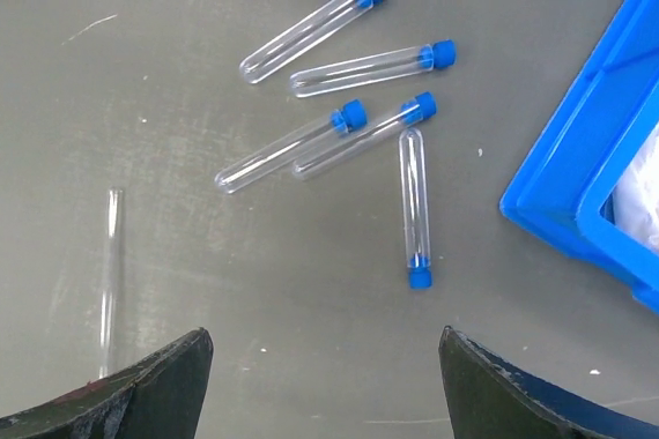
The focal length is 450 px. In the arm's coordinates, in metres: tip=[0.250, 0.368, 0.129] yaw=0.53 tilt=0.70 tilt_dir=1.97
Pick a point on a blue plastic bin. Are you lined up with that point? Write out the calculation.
Blue plastic bin: at (656, 41)
Going straight down, the gripper lands at: (305, 280)
Gap right in the picture ~ 0.153 m
Gap up in the picture ~ 0.118 m
Picture right, in the arm's axes = (cos(yaw), sin(yaw)) = (cos(0.53), sin(0.53)) = (0.863, 0.506)
Picture up, in the arm's axes = (-sin(yaw), cos(yaw)) = (-0.506, 0.863)
Move = gap right * picture right + gap up * picture up = 0.153 * (0.863, 0.506) + 0.118 * (-0.506, 0.863) = (0.072, 0.179) m
Target = tip + move = (0.250, 0.368) + (0.072, 0.179) = (0.322, 0.547) m
Distance to move = sqrt(0.072**2 + 0.179**2) = 0.193 m
Lined up (within 0.02 m)? 0.193 >= 0.02, so no
